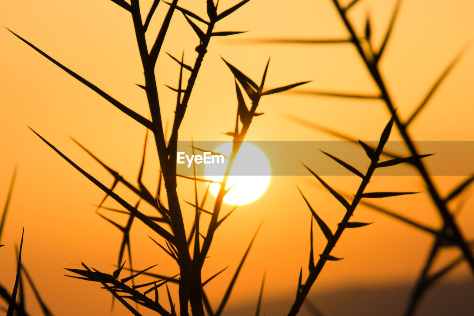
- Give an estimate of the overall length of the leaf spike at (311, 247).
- 2.0 centimeters
